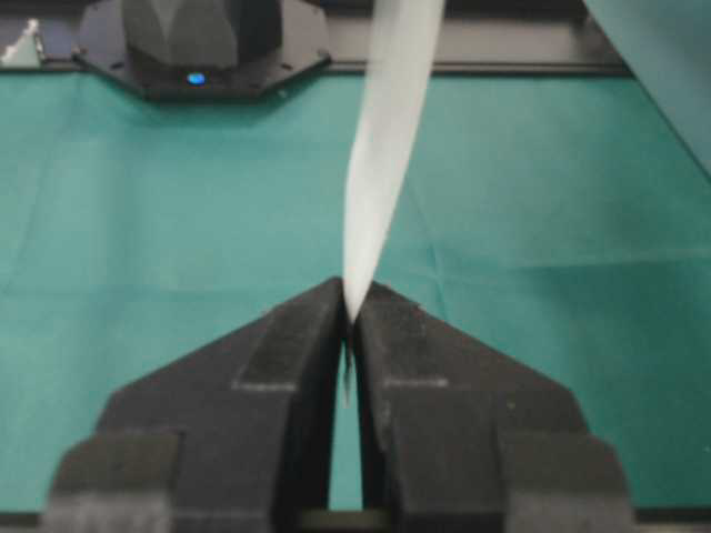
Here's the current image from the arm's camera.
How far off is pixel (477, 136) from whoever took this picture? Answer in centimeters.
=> 52.1
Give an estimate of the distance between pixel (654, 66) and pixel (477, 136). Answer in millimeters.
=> 173
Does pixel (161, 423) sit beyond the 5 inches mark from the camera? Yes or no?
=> no
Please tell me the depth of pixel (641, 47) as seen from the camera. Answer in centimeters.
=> 59.3
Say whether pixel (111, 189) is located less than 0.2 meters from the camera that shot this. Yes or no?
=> no
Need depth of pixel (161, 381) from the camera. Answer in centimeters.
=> 8.5
